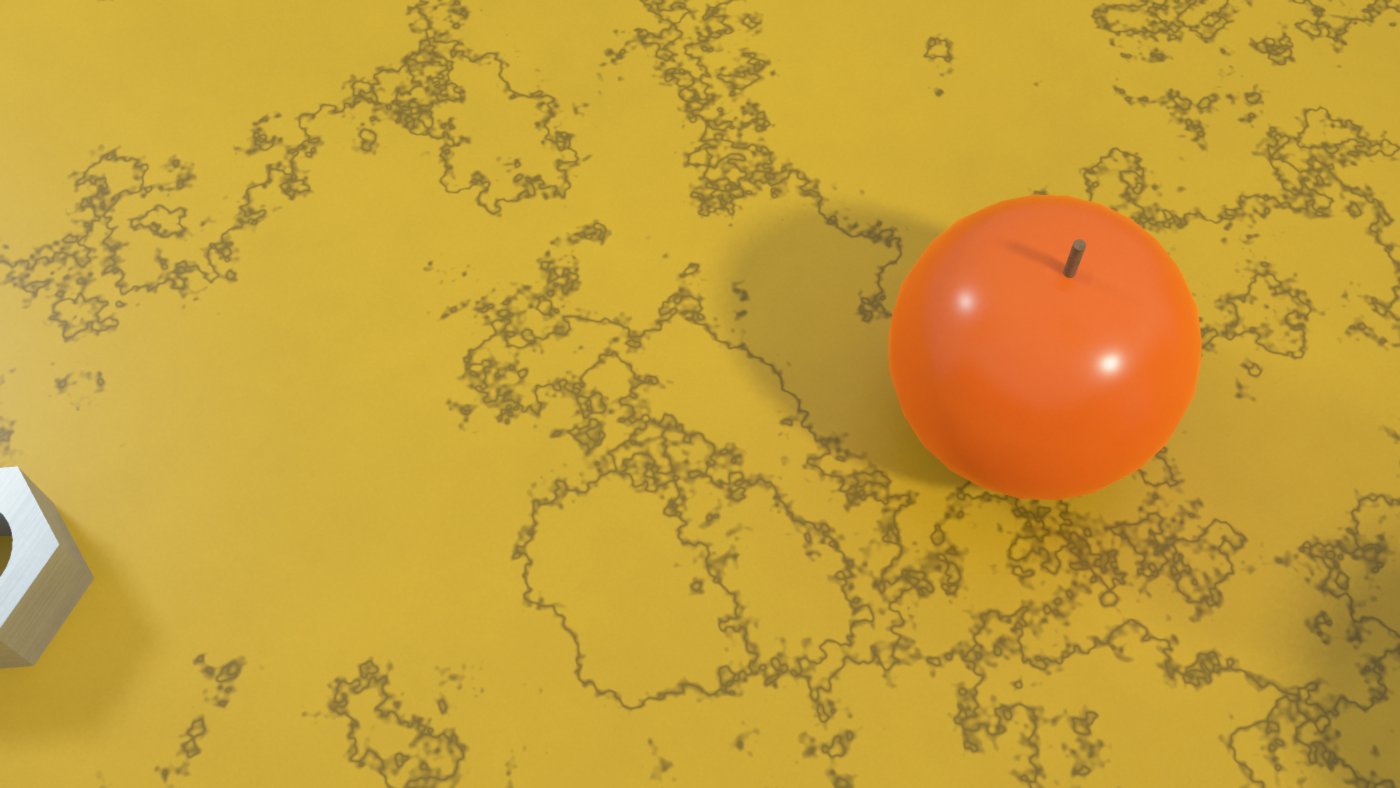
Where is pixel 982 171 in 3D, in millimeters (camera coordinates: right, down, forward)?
(72, -57, 387)

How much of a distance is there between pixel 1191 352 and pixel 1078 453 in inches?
1.26

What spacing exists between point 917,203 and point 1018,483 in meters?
0.096

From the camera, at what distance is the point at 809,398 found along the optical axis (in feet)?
1.173

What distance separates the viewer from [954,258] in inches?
12.29

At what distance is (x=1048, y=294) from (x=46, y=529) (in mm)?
214

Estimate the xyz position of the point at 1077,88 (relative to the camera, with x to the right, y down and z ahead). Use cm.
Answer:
(9.9, -8.0, 39.9)

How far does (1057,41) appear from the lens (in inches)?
15.99

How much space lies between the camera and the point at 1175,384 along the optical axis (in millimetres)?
306

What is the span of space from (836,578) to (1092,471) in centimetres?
6.2

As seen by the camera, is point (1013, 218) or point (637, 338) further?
point (637, 338)

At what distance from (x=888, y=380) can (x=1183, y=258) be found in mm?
81

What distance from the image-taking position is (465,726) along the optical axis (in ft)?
1.059

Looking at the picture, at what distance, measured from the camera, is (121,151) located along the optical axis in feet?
1.294

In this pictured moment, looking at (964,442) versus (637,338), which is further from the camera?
(637,338)

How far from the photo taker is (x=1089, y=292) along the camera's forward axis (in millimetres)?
300

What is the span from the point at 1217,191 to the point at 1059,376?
4.53 inches

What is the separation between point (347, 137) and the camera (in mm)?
395

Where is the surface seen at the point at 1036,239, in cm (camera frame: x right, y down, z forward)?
(6.8, -3.1, 30.7)

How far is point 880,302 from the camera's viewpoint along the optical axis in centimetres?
36.9
